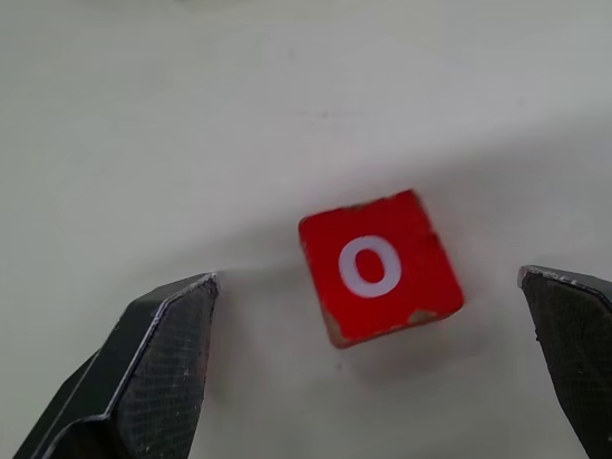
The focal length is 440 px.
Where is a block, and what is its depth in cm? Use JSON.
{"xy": [377, 269], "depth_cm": 9.7}
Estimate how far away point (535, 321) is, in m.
0.093
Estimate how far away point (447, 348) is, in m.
0.099
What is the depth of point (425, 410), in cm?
9.4
